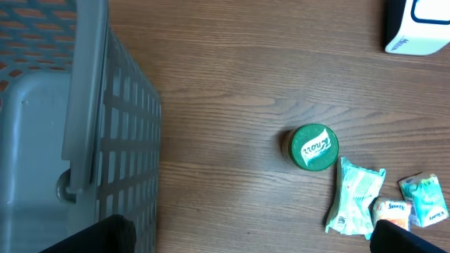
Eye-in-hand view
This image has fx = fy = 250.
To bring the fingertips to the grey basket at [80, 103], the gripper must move 100 mm to the left, 26 mm up and 72 mm forward.
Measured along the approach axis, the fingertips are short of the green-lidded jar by 227 mm.
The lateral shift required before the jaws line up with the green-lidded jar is 80 mm to the right.
